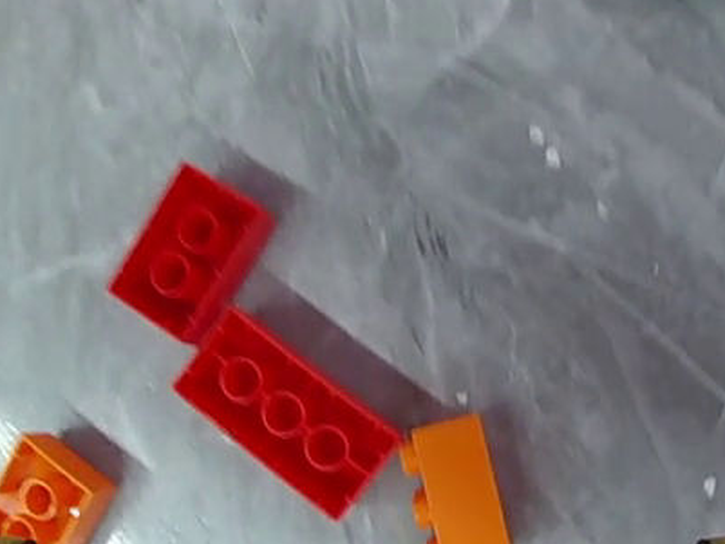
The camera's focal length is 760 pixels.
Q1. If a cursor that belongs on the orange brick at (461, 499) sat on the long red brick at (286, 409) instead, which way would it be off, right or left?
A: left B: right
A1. A: left

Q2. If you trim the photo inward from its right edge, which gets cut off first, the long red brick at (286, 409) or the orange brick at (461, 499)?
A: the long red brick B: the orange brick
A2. B: the orange brick

